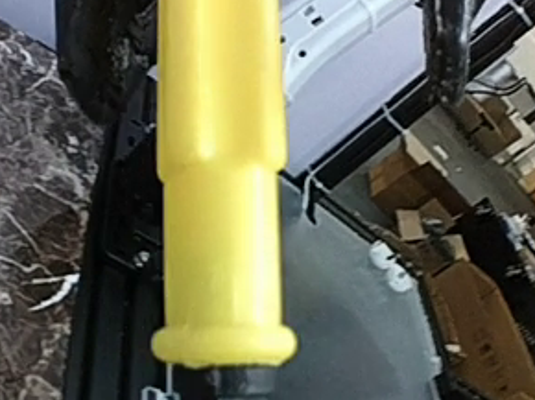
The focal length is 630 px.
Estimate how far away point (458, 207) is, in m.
3.54
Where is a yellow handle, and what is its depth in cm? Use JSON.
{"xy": [220, 82], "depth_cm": 8.4}
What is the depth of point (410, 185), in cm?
353.9
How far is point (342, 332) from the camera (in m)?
0.66
